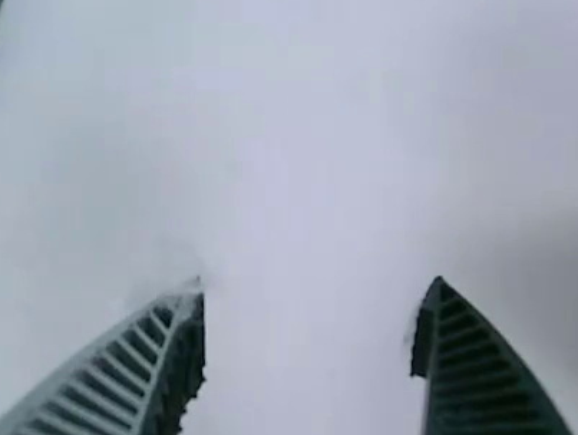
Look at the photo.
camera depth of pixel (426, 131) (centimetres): 34.3
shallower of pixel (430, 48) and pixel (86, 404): pixel (86, 404)
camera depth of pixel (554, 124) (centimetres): 32.7
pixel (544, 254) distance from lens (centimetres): 31.2
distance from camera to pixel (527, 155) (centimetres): 32.6
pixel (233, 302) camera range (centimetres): 34.9
